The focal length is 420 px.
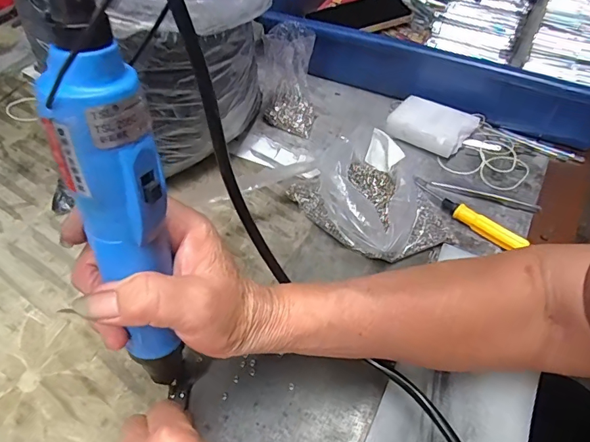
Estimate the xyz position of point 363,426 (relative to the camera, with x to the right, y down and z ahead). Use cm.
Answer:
(4.7, 14.1, 29.1)

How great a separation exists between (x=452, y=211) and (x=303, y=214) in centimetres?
14.2

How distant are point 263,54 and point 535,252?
32.1 cm

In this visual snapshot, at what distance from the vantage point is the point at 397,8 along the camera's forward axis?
60.6cm

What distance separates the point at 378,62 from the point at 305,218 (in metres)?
0.21

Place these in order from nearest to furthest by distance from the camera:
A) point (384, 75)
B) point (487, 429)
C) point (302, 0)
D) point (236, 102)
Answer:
point (487, 429), point (236, 102), point (384, 75), point (302, 0)

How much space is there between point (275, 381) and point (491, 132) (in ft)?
1.17

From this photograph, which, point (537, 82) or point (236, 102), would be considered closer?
point (236, 102)

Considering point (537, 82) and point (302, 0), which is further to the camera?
point (302, 0)

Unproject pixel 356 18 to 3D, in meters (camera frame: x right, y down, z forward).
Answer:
(0.090, -0.298, 0.622)

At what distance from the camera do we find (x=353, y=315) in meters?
0.24

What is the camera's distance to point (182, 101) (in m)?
0.33

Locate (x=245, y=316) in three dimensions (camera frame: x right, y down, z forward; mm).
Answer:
(-26, 50, 221)

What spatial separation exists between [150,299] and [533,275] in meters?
0.22

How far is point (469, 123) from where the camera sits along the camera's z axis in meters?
0.46

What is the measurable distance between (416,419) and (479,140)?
0.31m

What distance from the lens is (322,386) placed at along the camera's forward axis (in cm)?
30.8

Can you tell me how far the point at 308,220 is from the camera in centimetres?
39.8

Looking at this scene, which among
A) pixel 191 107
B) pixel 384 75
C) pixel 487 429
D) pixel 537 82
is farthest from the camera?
pixel 384 75

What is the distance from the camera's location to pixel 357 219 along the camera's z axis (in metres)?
0.35

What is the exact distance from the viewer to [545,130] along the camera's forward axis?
18.04 inches

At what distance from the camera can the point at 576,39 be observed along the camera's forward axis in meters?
0.49

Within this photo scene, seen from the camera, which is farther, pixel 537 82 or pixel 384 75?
pixel 384 75
